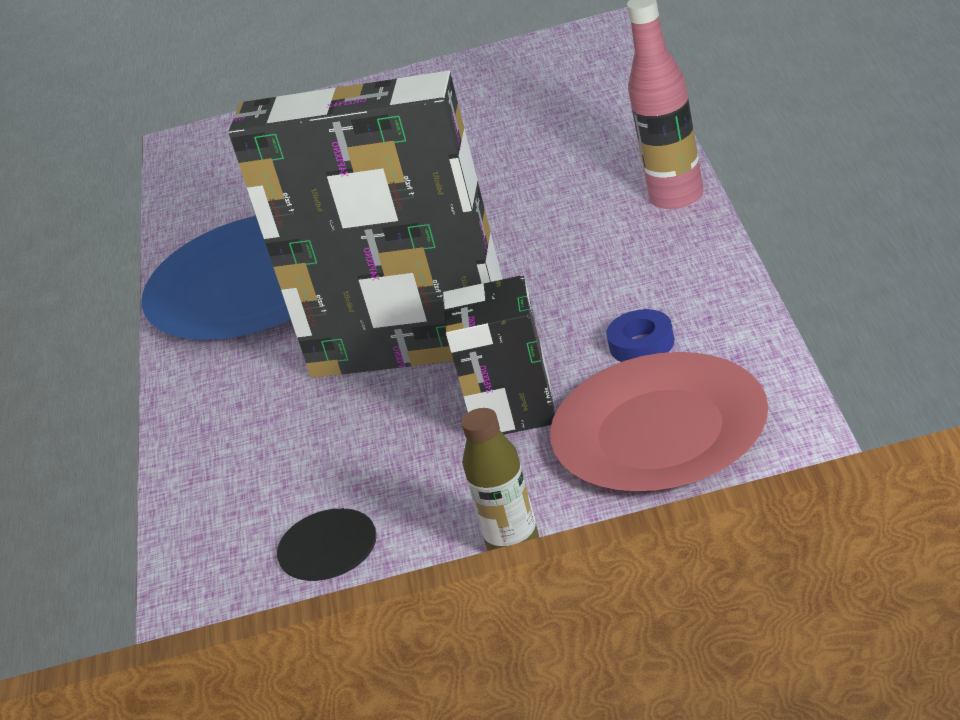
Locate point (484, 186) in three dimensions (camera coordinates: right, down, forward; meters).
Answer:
(0.005, -0.198, 2.119)

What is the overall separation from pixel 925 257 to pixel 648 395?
132.4 centimetres

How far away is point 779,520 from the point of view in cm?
113.2

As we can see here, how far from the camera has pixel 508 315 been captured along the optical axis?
1.67 m

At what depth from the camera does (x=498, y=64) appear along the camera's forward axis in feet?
7.74

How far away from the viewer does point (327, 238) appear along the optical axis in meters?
1.78

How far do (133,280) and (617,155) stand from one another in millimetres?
1517

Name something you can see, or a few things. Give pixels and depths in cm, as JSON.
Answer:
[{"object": "bottle", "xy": [661, 114], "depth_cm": 192.6}]

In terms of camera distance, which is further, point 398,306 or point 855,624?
point 398,306

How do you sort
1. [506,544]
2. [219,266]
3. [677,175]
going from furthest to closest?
[219,266]
[677,175]
[506,544]

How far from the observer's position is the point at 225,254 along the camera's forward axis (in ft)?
6.93

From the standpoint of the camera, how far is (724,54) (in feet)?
11.85

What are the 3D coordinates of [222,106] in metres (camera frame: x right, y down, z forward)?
(-0.542, -0.534, 3.907)

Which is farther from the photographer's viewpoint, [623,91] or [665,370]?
[623,91]

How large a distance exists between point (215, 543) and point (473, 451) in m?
0.30

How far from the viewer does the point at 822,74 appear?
346.4 cm

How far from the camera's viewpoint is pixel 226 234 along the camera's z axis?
7.001ft

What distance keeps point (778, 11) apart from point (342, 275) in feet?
6.99
